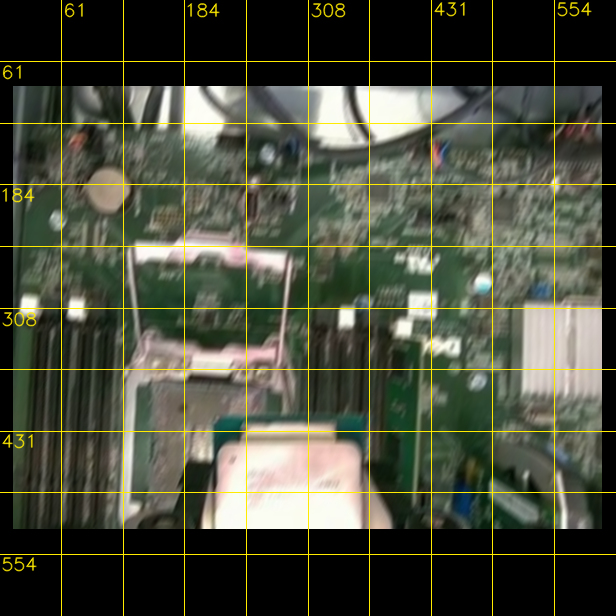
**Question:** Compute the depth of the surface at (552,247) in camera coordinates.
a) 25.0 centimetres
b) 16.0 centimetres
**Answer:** a

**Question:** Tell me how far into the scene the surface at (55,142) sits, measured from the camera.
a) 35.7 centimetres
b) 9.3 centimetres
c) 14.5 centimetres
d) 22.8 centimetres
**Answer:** d

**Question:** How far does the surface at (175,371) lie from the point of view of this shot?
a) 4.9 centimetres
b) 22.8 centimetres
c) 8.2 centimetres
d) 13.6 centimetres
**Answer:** b

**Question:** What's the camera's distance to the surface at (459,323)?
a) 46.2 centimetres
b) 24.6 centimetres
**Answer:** b

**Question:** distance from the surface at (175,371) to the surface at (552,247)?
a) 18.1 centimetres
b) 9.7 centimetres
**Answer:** a

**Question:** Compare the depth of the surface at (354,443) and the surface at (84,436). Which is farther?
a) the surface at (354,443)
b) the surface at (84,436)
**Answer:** b

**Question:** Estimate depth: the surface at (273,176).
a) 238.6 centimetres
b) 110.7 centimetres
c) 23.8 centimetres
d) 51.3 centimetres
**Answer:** c

